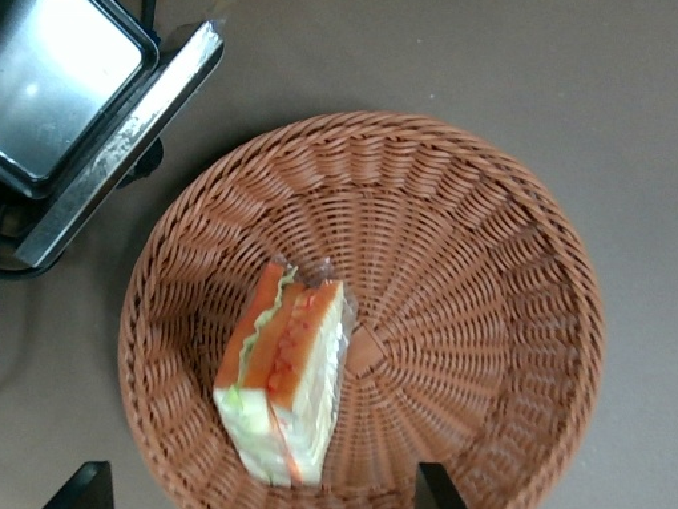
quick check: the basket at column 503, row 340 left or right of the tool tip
right
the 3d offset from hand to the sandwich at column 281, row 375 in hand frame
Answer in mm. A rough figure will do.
1 to the right, then 7 up, then 80 forward
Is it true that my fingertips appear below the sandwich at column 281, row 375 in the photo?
yes
